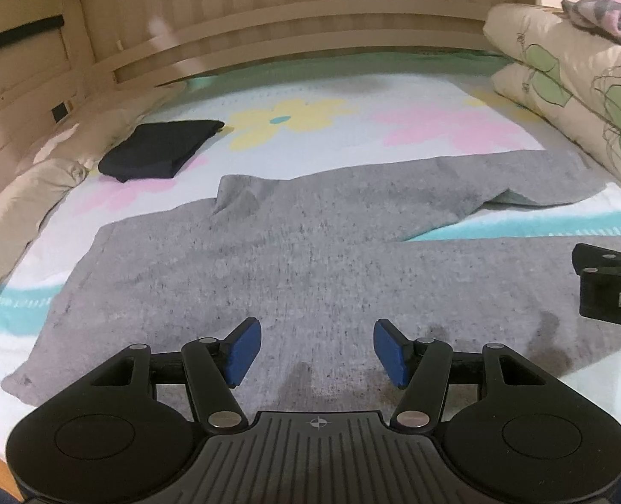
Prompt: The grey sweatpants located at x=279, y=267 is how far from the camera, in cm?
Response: 29.8

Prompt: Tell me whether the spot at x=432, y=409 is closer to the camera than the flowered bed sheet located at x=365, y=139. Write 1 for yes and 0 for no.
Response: 1

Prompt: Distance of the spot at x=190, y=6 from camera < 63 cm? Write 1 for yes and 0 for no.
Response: 0

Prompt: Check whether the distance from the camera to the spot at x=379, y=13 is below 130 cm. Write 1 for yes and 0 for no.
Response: 1

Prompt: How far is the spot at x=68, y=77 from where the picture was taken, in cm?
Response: 85.7

